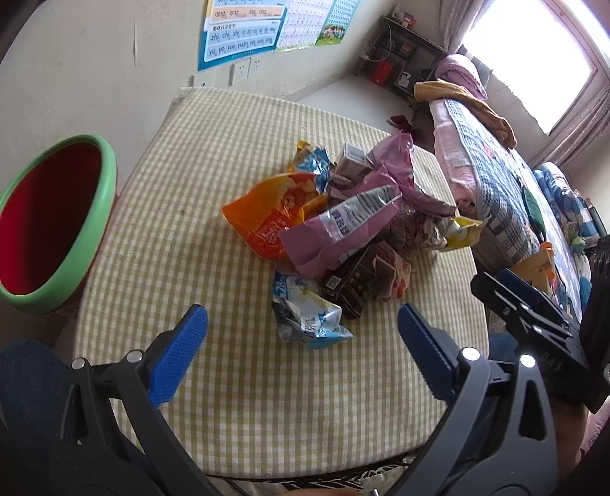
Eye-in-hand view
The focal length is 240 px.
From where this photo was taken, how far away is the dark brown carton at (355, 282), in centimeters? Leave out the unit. 20
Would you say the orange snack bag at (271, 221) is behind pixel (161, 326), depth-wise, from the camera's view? yes
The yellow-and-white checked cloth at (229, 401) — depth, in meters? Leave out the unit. 0.16
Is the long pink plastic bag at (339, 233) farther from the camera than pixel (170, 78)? no
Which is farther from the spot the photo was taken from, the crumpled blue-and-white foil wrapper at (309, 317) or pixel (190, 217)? pixel (190, 217)
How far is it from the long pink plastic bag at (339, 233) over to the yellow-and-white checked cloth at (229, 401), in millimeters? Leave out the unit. 173
